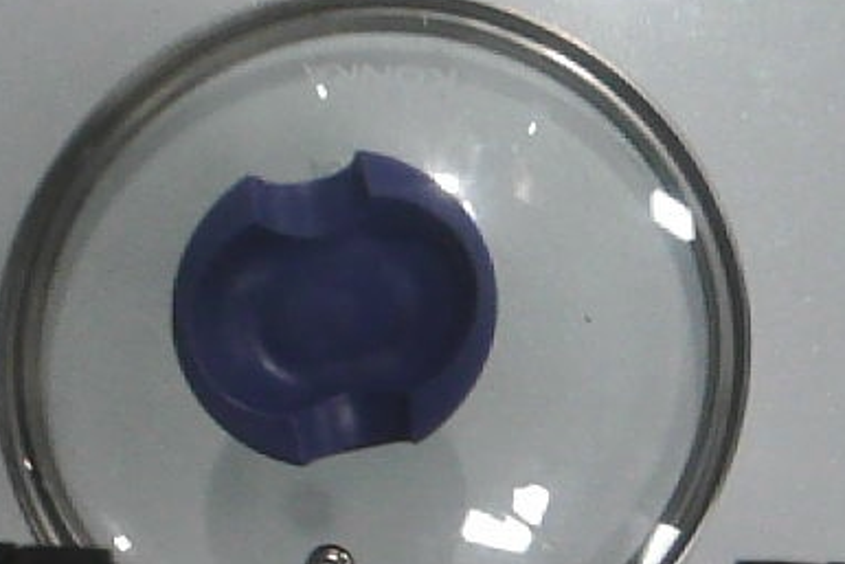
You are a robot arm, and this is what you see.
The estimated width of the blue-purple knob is 61 mm.
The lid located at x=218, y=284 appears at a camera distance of 206 mm.
